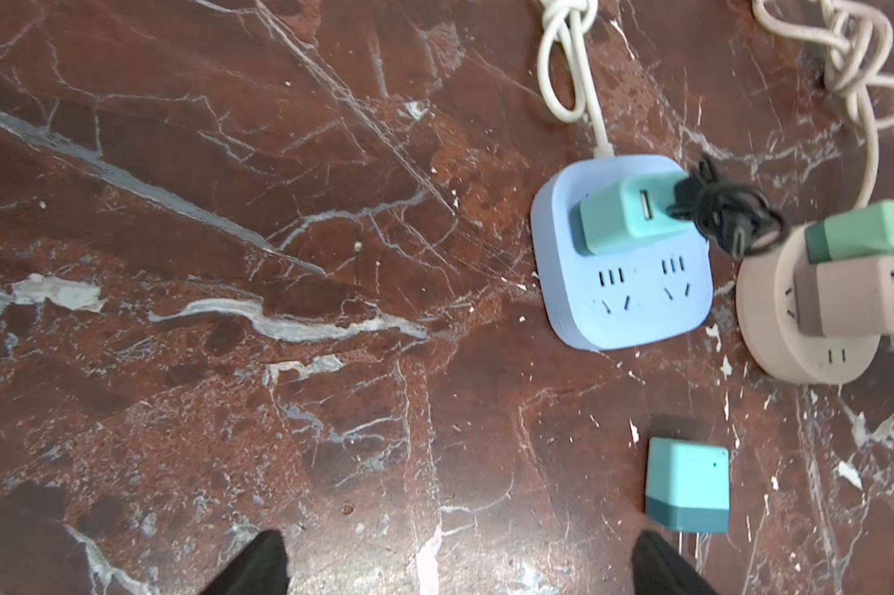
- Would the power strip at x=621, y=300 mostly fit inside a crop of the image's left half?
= no
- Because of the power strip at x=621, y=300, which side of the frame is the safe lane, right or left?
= left
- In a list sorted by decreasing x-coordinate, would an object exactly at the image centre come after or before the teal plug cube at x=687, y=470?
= after
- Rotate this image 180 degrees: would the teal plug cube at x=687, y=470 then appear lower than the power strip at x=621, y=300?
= no
